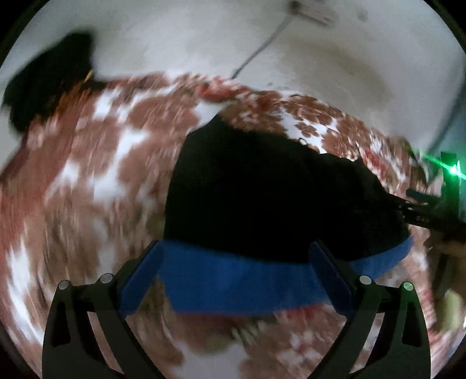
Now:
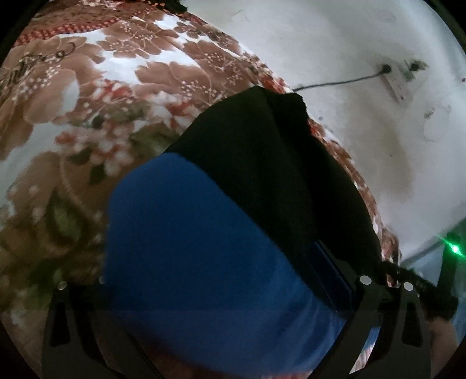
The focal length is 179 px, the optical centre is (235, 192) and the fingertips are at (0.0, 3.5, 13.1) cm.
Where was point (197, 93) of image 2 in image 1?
[160, 163]
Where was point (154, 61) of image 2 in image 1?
[119, 163]
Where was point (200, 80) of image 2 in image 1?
[156, 147]
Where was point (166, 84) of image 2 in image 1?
[138, 177]
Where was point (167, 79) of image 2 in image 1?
[135, 171]
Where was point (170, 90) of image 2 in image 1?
[142, 179]
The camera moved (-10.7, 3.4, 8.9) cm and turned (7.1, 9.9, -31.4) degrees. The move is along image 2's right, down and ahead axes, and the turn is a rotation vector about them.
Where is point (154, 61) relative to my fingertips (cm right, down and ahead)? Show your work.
Match in image 1: (119, 163)
Lens distortion: too large to triangulate
Depth by eye ≈ 18.5 cm
Right of the camera ≈ -11.6 cm
Down from the camera ≈ -18.6 cm
Offset = (right, down, depth) − fingertips = (-11.6, -18.6, 18.5) − (0.0, 3.5, 13.1) = (-11.6, -22.1, 5.4) cm
Between the fingers? no
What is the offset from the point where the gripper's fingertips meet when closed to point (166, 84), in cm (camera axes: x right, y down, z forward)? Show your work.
Match in image 1: (138, 177)
Lens distortion: too large to triangulate
Depth by eye ≈ 17.6 cm
Right of the camera ≈ -8.3 cm
Down from the camera ≈ -12.9 cm
Offset = (right, down, depth) − fingertips = (-8.3, -12.9, 17.6) − (0.0, 3.5, 13.1) = (-8.3, -16.4, 4.5) cm
Between the fingers? no
